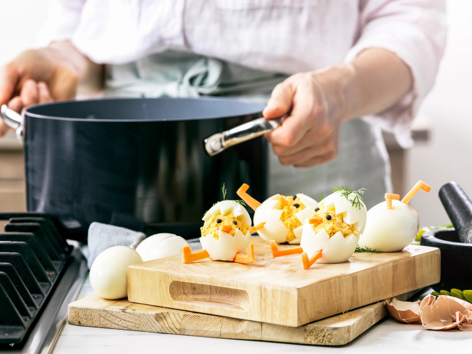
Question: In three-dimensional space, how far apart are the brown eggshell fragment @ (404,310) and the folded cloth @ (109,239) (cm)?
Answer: Somewhere around 38.0 cm.

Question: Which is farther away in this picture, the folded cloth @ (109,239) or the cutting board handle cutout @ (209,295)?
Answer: That's the folded cloth.

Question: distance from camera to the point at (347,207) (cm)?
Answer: 87.6 cm.

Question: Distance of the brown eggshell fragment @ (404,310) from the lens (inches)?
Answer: Around 33.9 in.

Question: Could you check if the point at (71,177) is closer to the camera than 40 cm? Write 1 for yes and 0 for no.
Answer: 0

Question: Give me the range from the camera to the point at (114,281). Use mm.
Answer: 884 mm.

